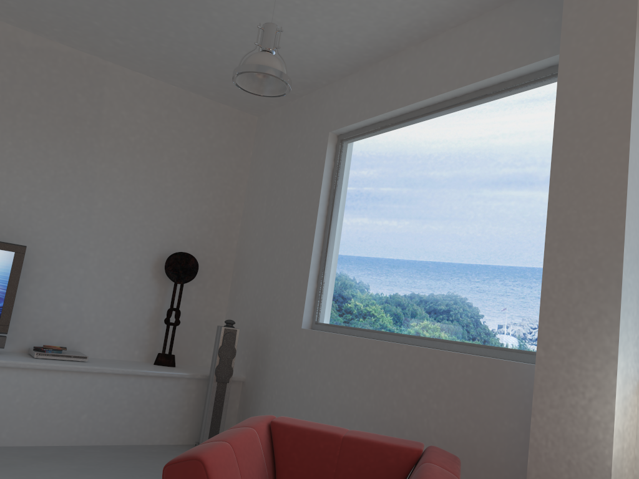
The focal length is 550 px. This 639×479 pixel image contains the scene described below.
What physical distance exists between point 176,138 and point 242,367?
2.46 metres

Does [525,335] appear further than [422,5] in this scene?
No

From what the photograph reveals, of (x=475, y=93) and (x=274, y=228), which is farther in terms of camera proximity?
(x=274, y=228)

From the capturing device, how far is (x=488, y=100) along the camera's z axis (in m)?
3.78

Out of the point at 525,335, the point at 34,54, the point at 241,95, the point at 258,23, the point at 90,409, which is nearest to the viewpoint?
the point at 525,335

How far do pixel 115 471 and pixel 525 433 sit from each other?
2.89m

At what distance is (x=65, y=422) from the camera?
4522 mm

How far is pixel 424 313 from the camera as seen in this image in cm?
387

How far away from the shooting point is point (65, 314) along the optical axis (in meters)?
5.11

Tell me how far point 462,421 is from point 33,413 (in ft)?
10.9

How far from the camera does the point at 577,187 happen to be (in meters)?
2.77

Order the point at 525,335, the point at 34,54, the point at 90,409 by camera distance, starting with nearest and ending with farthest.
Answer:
the point at 525,335 < the point at 90,409 < the point at 34,54

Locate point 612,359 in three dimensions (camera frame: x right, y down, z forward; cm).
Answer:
(131, 54, 246)

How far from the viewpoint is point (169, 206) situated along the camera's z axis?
18.8ft

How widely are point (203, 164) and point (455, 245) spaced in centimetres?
322

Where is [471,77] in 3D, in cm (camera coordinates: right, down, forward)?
(104, -111, 378)

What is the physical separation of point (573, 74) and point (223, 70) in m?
3.34

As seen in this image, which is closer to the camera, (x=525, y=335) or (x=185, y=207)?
(x=525, y=335)

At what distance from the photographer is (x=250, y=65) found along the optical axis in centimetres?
337

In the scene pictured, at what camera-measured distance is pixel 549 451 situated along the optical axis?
2.61 metres

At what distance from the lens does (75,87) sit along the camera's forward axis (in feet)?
17.2

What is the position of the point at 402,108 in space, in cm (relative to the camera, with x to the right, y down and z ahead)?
(65, -103, 433)

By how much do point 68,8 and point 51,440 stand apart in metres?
3.51
